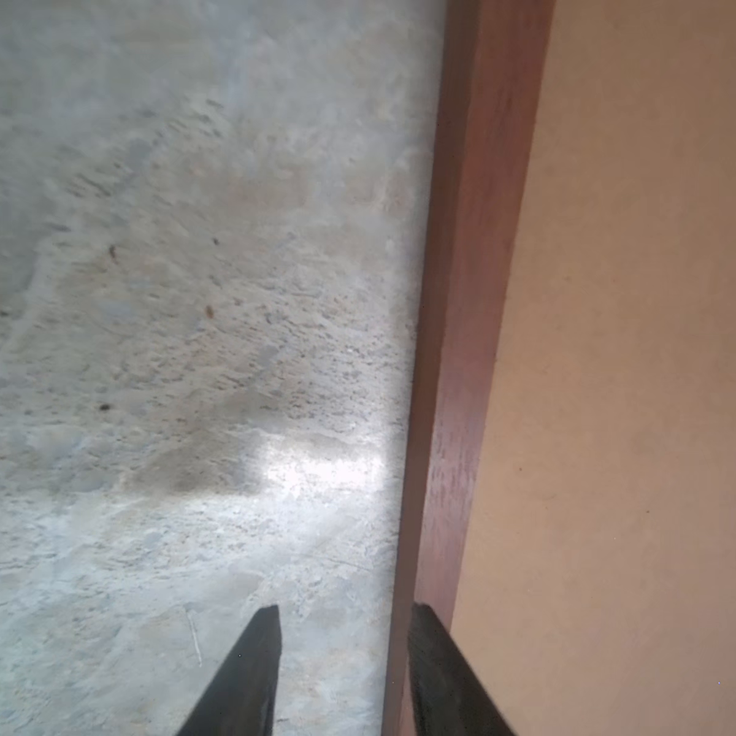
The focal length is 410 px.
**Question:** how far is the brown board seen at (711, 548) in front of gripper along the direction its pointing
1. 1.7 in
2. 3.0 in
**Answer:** 2

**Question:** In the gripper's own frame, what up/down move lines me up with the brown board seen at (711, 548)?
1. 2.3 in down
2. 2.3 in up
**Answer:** 1

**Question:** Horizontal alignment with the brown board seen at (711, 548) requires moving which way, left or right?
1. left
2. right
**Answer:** 2

